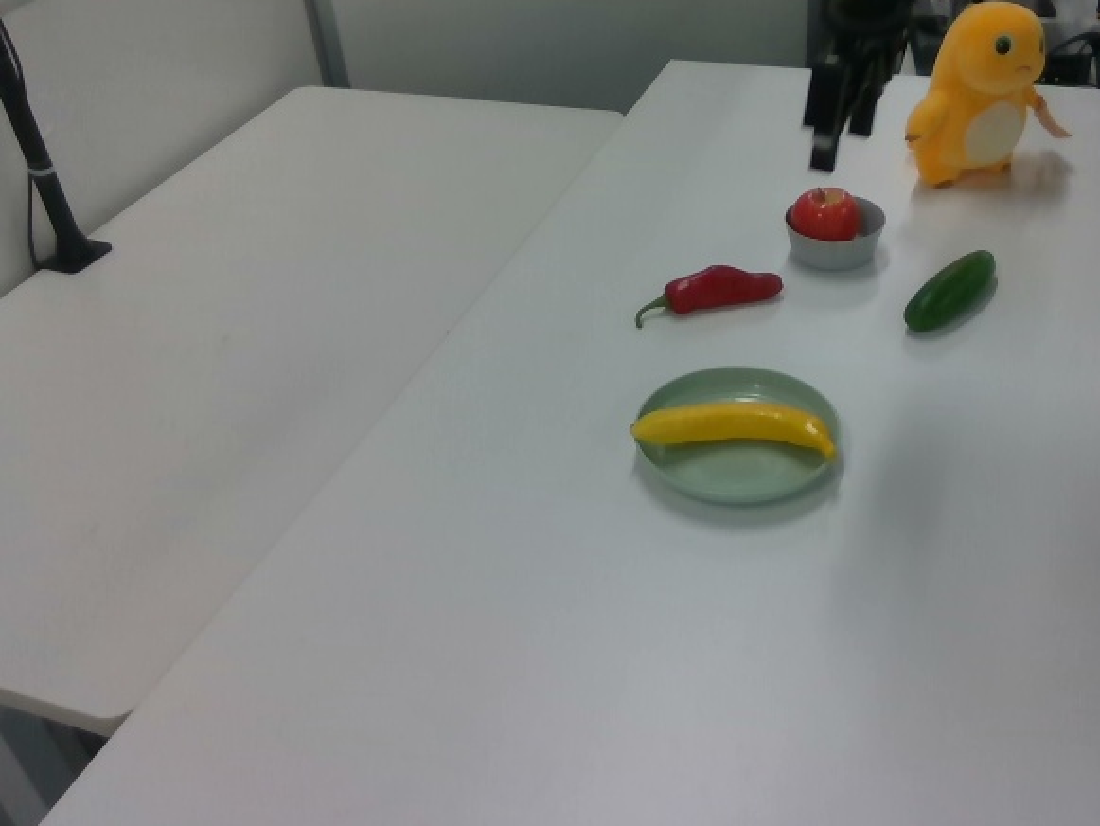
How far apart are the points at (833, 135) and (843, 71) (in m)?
0.065
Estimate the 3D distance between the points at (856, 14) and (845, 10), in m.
0.010
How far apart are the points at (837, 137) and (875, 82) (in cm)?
8.7
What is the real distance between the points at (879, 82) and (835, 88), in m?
0.108
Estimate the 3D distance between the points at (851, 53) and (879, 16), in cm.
3.6
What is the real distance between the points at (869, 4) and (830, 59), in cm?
5.2
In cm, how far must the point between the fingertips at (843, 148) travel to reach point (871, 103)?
5.2
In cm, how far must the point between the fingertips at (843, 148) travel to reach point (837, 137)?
6.0
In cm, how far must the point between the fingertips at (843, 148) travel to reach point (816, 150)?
6.0
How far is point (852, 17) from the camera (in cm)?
92.3
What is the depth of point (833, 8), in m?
0.931
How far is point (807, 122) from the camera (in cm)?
94.8
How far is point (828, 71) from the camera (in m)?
0.923
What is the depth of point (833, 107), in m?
0.932
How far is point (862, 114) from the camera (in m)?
1.047
